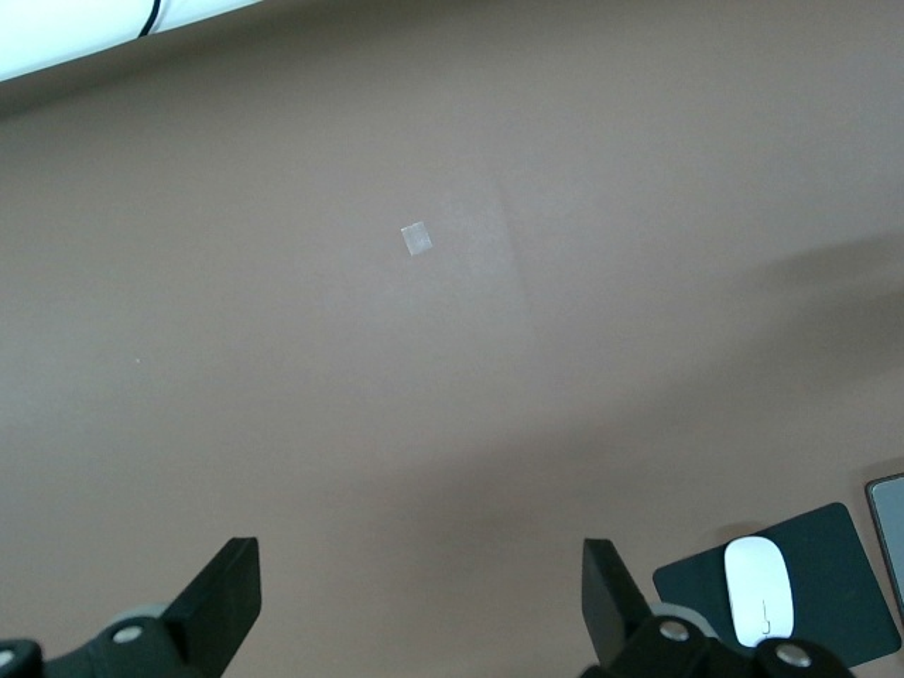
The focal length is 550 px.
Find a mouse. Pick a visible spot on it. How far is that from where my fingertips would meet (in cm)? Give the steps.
Where the fingertips would meet: pixel (422, 552), depth ≈ 16.4 cm
Mouse: pixel (757, 585), depth ≈ 53.8 cm
Ahead = object depth - fingertip depth = 53.8 - 16.4 = 37.4 cm
Right of the fingertips ≈ 30.9 cm
Down from the fingertips ≈ 17.6 cm
Total distance = √(ahead² + right² + down²) = √(37.4² + 30.9² + 17.6²) = 51.6 cm
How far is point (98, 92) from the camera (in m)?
0.577
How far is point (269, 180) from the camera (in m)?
0.569
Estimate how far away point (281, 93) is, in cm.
56.6
